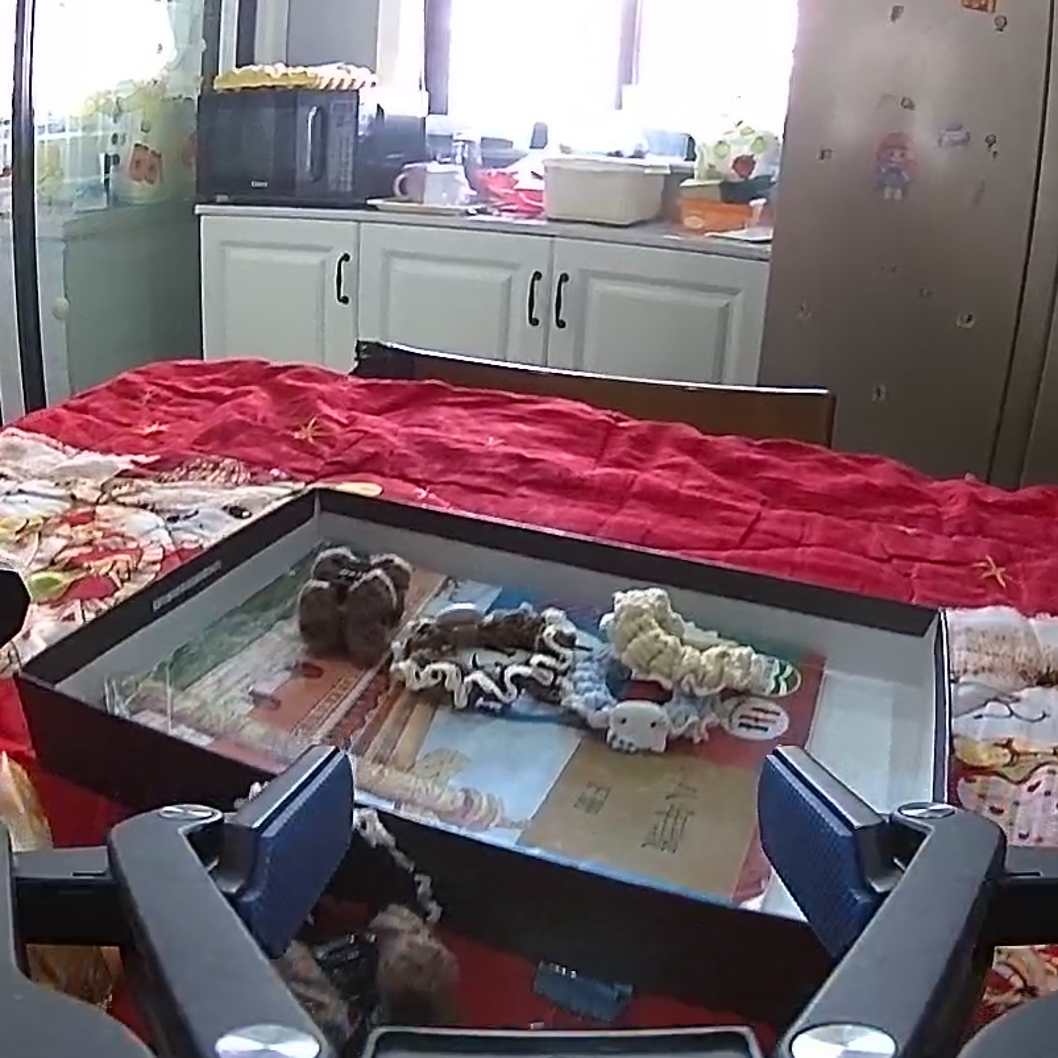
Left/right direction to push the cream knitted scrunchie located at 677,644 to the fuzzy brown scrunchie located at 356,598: left.
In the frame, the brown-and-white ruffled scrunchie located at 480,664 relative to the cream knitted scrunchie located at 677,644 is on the left.
